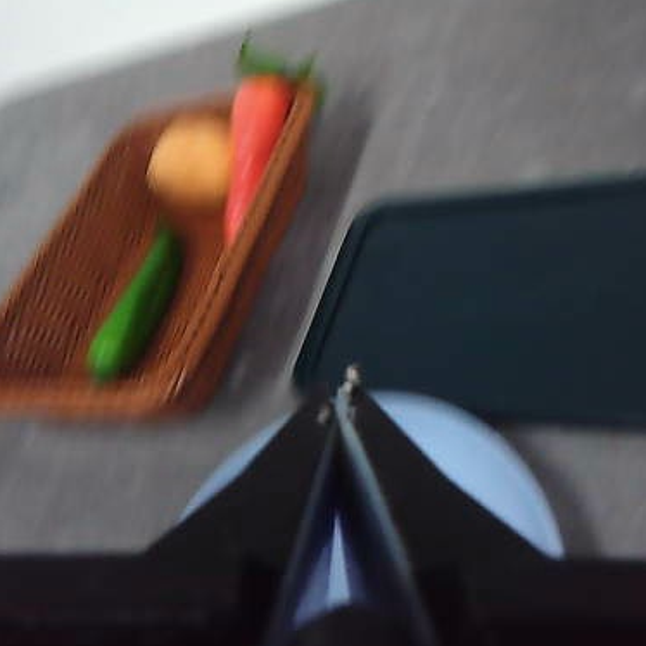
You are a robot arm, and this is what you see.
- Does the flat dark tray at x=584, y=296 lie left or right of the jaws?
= right
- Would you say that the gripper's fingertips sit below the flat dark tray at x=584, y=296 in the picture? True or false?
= True.
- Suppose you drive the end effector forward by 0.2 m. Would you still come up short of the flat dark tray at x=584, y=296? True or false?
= True.
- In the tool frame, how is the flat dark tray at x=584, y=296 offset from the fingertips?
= Right 0.128 m, down 0.094 m and forward 0.253 m.
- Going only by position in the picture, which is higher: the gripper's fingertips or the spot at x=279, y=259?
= The spot at x=279, y=259.
